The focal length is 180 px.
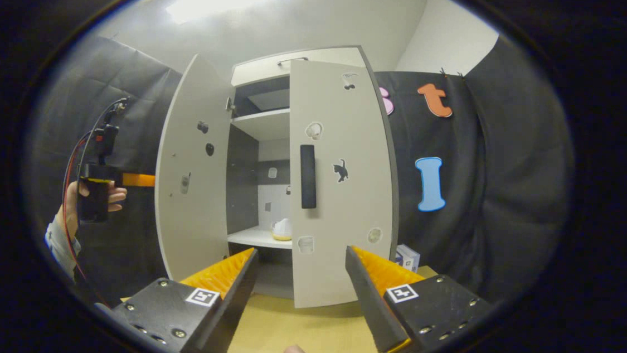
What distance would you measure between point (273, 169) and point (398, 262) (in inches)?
26.54

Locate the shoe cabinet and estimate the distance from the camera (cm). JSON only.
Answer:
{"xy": [271, 116], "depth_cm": 55.9}

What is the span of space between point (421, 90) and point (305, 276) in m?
1.191

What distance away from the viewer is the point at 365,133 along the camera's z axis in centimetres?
43.3

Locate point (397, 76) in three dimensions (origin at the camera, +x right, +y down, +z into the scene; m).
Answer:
(0.548, -0.708, 0.874)

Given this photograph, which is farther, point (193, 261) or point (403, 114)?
point (403, 114)

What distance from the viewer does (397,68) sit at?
1761 millimetres

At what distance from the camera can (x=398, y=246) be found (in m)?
0.618

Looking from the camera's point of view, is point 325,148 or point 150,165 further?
point 150,165

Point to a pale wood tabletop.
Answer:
[299,328]

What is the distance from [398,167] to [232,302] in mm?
931

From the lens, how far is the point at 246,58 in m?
1.405

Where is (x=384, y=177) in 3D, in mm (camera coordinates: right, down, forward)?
(178, 3, 424)

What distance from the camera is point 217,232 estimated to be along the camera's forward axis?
45.0 centimetres

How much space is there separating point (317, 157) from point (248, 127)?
389mm

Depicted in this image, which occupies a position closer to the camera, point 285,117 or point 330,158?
point 330,158

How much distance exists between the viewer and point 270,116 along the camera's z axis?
0.562 m

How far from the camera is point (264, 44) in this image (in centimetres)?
122.7

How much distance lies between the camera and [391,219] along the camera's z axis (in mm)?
412
